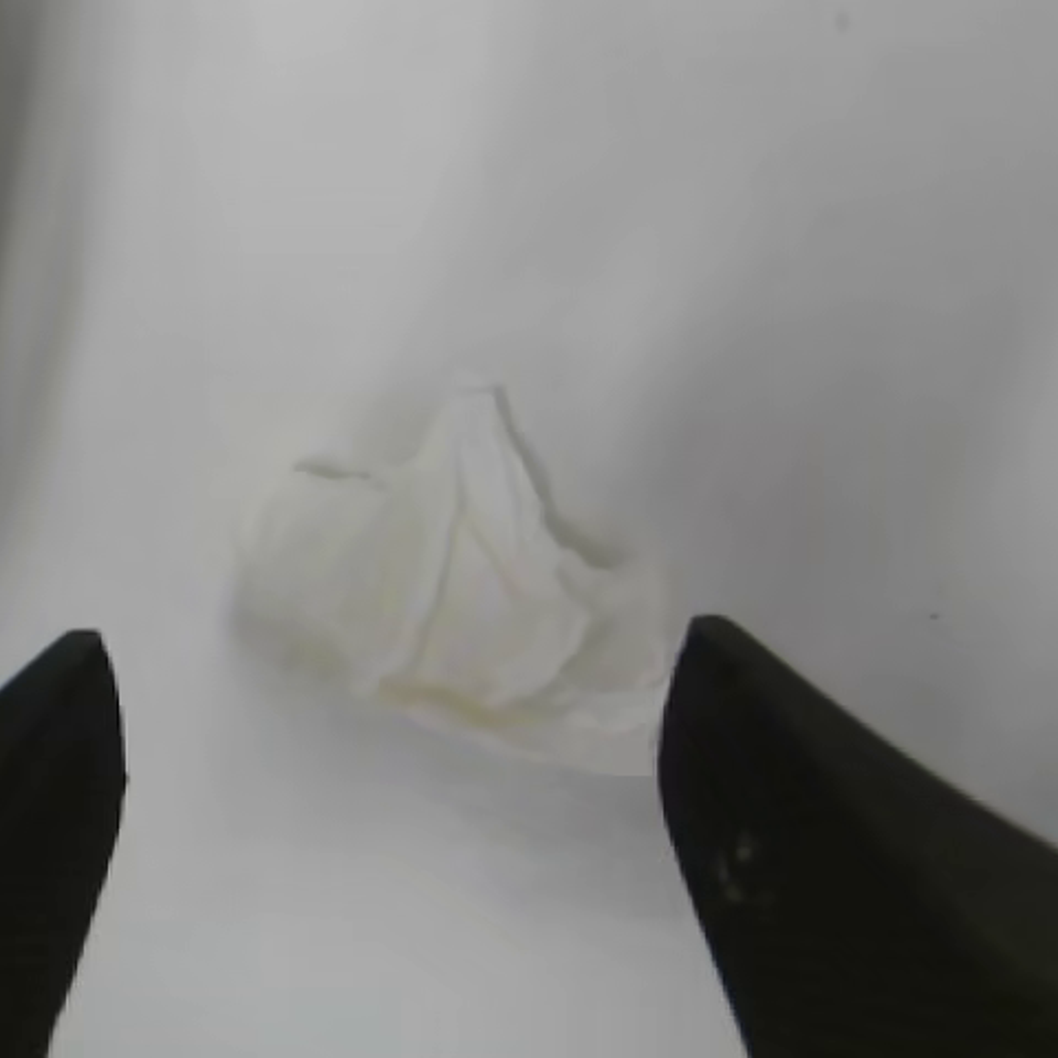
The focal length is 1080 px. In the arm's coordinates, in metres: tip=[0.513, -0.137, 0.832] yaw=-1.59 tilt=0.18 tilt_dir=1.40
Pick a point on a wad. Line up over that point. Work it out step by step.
Wad: at (459, 585)
Spot straight below the gripper: (442, 541)
Offset right in the picture ≈ 0.003 m
Offset up in the picture ≈ -0.007 m
Picture right, in the arm's axes = (cos(yaw), sin(yaw)) = (cos(-1.59), sin(-1.59)) = (-0.019, -1.000)
Picture up, in the arm's axes = (-sin(yaw), cos(yaw)) = (1.000, -0.019)
Move = offset right × picture right + offset up × picture up = 0.003 × (-0.019, -1.000) + (-0.007) × (1.000, -0.019) = (-0.007, -0.003) m
Goal = tip + move = (0.513, -0.137) + (-0.007, -0.003) = (0.506, -0.140) m
Length of the move = √((-0.007)² + (-0.003)²) = 0.008 m
Already lined up (within 0.02 m)? 0.008 < 0.02, so yes
